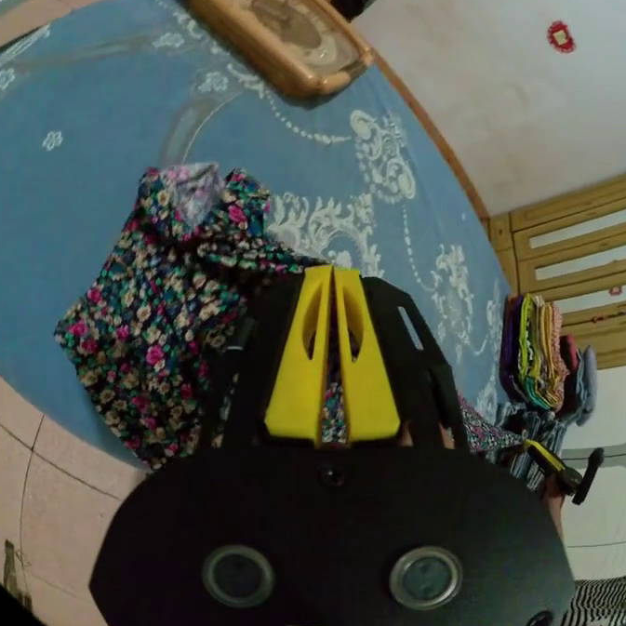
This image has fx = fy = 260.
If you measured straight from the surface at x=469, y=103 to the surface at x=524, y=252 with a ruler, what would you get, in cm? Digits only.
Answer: 168.8
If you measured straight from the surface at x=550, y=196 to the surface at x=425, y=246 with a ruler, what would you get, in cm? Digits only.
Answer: 306.6
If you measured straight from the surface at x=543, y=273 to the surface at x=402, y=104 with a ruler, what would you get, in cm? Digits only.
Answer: 236.4
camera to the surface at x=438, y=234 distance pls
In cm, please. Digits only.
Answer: 70.0
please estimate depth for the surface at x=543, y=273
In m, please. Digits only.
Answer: 1.913
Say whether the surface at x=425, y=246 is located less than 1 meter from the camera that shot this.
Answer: Yep.
